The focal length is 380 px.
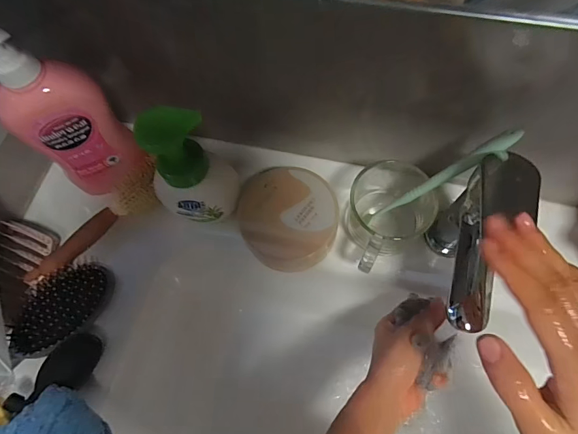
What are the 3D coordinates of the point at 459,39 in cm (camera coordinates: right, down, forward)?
(20.7, -21.5, 46.1)

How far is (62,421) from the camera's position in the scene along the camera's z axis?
1.092 ft

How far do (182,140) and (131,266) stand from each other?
0.635ft

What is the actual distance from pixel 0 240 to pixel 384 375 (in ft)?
1.37

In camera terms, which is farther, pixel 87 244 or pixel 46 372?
pixel 87 244

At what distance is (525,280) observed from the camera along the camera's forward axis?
213 millimetres

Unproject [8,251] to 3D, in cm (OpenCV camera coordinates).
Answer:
(-30.4, 3.8, 41.2)

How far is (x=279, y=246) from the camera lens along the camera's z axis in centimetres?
39.6

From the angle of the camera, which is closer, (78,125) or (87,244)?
(78,125)

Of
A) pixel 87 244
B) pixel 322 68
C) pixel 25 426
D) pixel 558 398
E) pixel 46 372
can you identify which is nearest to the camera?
pixel 558 398

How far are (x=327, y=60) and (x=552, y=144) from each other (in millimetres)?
315

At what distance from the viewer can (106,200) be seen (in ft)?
1.43

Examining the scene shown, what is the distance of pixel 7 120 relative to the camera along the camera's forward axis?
0.34 m

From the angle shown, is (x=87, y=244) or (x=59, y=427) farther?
(x=87, y=244)

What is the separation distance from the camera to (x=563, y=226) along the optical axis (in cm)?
41.6

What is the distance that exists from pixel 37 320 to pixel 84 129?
0.645 ft

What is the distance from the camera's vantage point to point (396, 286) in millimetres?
439

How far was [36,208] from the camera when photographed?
0.48 metres

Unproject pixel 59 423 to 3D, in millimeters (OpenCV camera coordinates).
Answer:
(-201, 180, 331)

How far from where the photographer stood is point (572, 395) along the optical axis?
19.8 centimetres

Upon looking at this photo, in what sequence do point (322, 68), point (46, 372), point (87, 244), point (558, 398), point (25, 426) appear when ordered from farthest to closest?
point (322, 68) → point (87, 244) → point (46, 372) → point (25, 426) → point (558, 398)

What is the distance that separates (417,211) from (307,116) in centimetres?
18.4

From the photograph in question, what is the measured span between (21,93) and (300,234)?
283 millimetres
